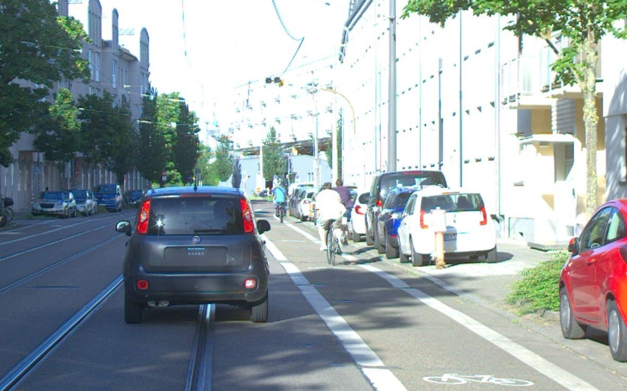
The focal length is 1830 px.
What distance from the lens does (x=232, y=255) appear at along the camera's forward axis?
63.5 ft

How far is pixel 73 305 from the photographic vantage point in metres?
22.2

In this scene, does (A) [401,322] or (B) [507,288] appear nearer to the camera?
(A) [401,322]

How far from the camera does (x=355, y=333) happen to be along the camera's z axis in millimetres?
18525

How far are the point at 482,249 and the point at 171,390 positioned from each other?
21978mm

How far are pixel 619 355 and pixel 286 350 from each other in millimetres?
3188

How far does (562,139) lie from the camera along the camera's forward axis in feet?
130

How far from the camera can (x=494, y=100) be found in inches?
2042

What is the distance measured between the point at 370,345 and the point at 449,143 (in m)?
47.0

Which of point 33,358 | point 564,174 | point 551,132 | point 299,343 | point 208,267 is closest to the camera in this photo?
point 33,358

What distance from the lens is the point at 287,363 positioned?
15.4 metres

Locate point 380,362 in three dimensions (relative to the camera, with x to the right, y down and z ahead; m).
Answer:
(0.58, 1.44, 15.83)

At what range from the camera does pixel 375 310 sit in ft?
72.0

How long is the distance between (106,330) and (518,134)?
30.2m

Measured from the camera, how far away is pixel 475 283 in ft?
93.4

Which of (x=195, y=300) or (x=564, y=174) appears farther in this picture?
(x=564, y=174)

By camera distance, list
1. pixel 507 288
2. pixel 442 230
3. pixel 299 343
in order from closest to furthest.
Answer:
1. pixel 299 343
2. pixel 507 288
3. pixel 442 230

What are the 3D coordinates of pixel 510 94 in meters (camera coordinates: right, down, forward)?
(5.28, -2.69, 49.10)

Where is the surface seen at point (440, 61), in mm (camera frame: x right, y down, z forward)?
(4589, -4820, 66453)

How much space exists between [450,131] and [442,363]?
48176mm

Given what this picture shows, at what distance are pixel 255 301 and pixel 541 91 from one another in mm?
22313

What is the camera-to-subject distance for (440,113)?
217ft

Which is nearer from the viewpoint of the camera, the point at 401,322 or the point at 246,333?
the point at 246,333
